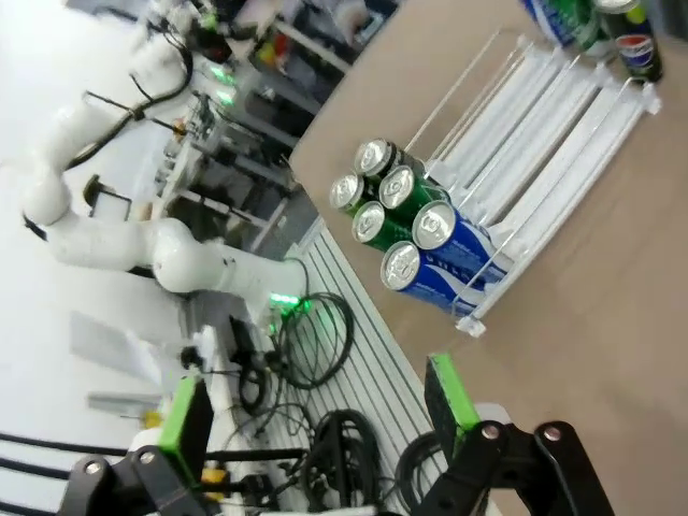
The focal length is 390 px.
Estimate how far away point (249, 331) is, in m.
1.129
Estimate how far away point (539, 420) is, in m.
0.367
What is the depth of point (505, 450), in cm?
8.9
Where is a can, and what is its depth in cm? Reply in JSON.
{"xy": [414, 273], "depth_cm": 37.9}
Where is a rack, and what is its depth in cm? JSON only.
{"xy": [524, 153], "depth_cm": 46.6}
